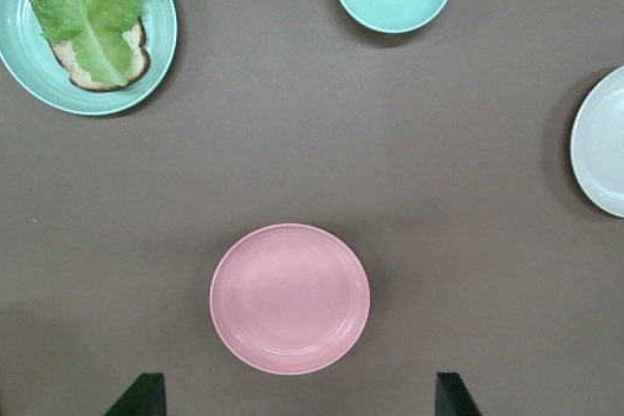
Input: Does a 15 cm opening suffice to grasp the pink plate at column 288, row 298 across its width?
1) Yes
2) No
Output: 2
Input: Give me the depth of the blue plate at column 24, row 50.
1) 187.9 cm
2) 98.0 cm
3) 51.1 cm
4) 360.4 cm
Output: 3
